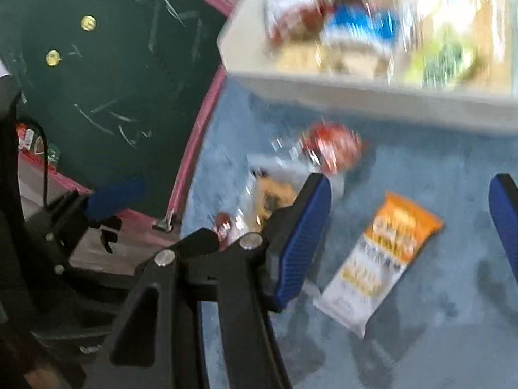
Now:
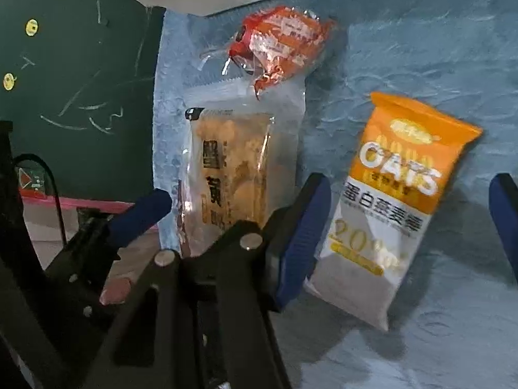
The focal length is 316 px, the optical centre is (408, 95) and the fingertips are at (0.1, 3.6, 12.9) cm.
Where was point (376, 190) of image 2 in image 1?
[378, 246]
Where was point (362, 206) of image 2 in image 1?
[368, 254]
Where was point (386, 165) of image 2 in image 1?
[387, 232]
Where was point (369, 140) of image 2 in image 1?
[380, 217]
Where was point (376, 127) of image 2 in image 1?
[385, 210]
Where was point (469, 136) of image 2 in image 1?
[436, 224]
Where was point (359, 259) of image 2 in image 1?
[358, 284]
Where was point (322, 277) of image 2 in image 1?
[330, 294]
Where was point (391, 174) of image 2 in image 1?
[389, 238]
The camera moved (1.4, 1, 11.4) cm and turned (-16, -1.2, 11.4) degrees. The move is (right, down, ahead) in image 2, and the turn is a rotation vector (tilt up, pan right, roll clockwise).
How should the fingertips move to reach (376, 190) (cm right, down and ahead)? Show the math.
In image 1: (378, 246)
Lens distortion: too large to triangulate
Depth by eye: about 13.6 cm
Right of the camera: about -1.5 cm
Down from the camera: about 4.2 cm
Offset = (right, down, depth) - fingertips = (-1.5, 4.2, 13.6) - (0.1, 3.6, 12.9) = (-1.6, 0.6, 0.7) cm
Between the fingers? maybe
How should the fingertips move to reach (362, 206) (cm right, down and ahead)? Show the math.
In image 1: (368, 254)
Lens distortion: too large to triangulate
Depth by eye: about 13.7 cm
Right of the camera: about -2.1 cm
Down from the camera: about 5.1 cm
Offset = (right, down, depth) - fingertips = (-2.1, 5.1, 13.7) - (0.1, 3.6, 12.9) = (-2.2, 1.5, 0.8) cm
Between the fingers? maybe
